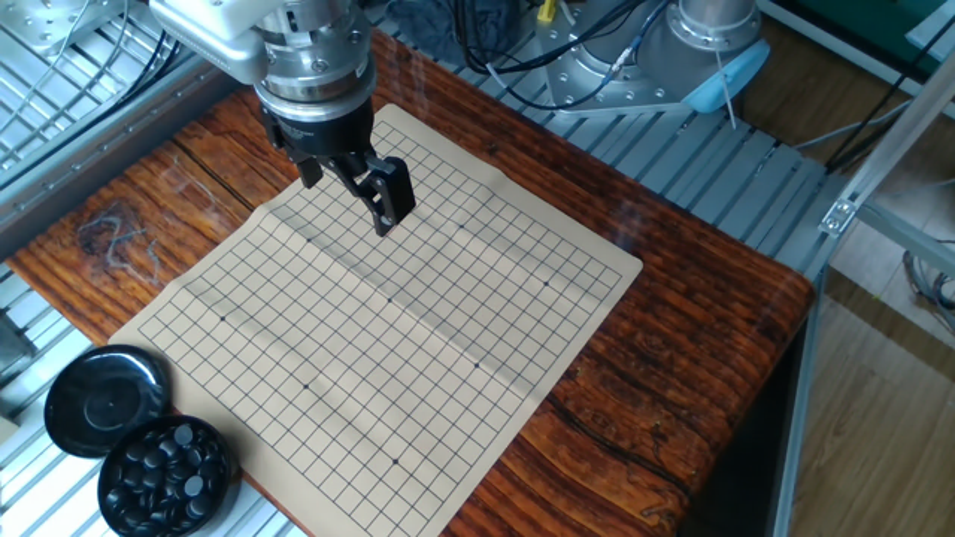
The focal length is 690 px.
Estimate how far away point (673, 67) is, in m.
0.89
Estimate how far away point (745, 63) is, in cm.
84.4
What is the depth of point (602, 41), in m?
0.97
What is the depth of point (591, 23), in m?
0.96
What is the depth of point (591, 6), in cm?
94.9
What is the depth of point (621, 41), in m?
0.94
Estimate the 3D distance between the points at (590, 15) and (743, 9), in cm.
23.6
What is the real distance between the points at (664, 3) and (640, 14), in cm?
3.2
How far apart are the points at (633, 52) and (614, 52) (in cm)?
4.9
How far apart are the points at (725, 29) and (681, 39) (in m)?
0.05
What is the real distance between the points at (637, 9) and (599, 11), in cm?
5.8
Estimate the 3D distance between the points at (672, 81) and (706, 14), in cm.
11.8
